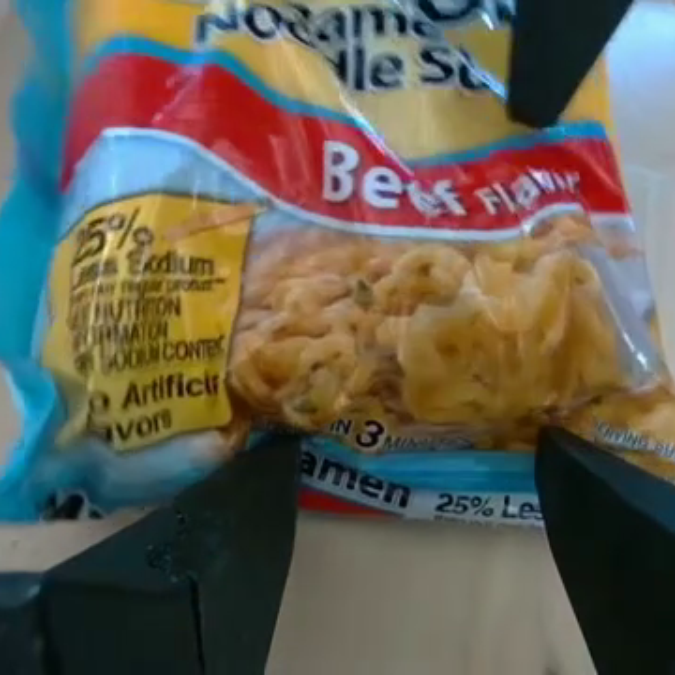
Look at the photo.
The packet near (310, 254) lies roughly 1.6 in from the fingertips.
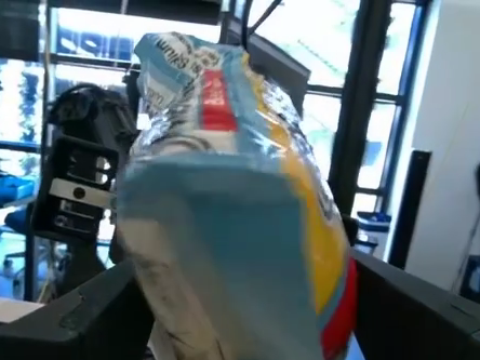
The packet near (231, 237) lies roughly 1.8 in from the fingertips.
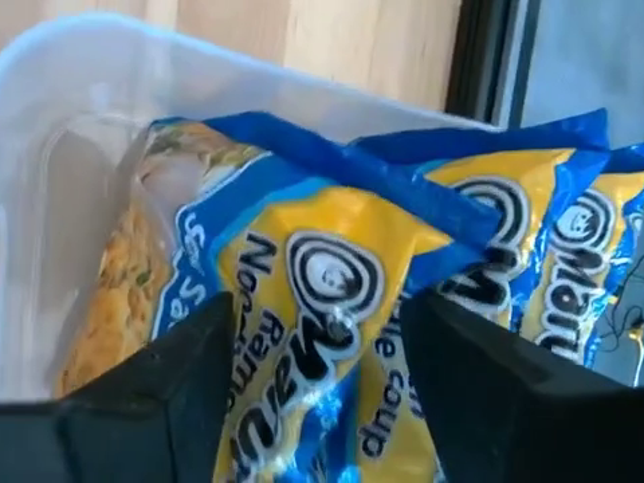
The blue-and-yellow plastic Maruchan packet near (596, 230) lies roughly 3.4 in from the fingertips.
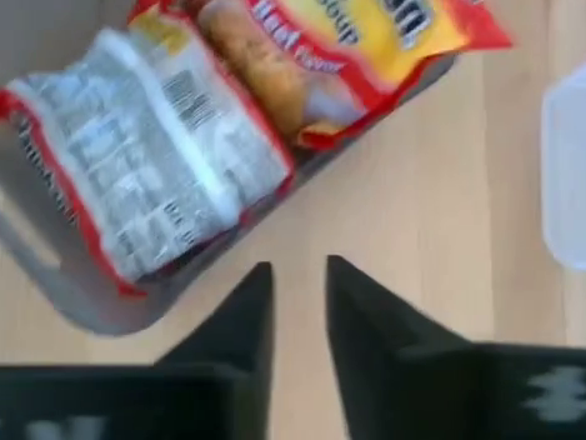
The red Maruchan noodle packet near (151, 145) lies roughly 4.4 in from the fingertips.
